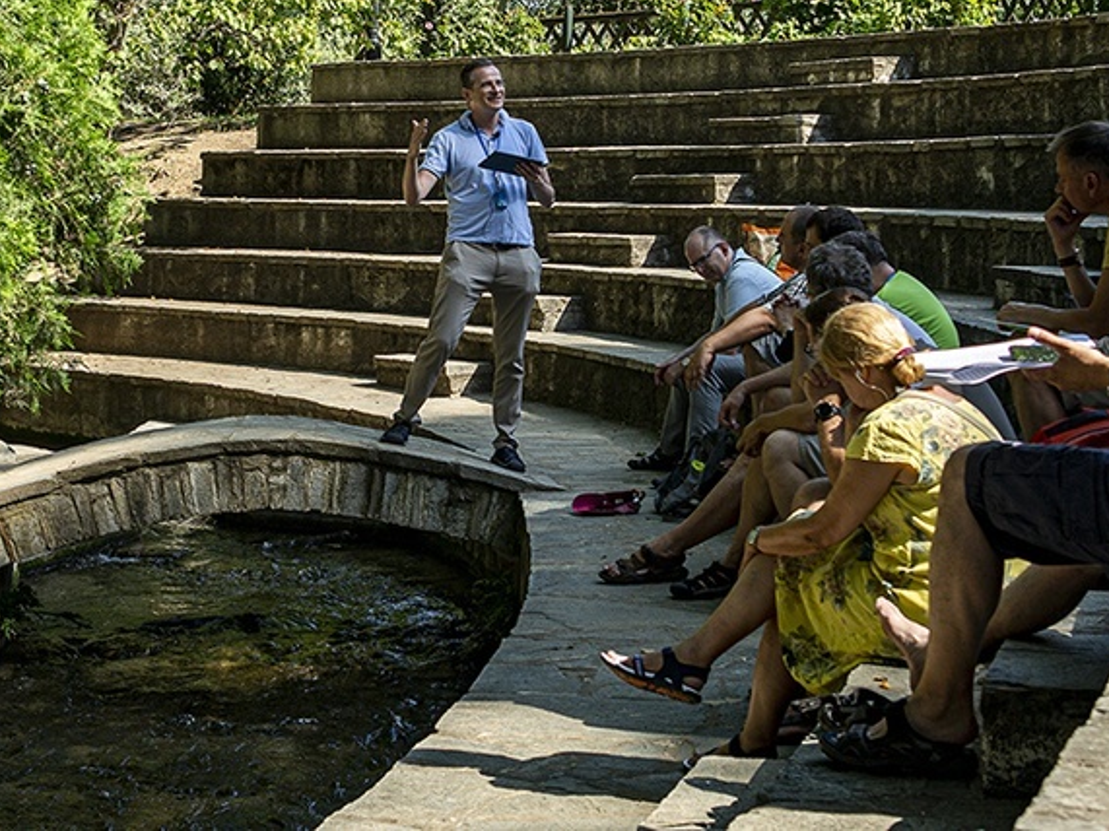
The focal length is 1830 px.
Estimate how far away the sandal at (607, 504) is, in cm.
801.6
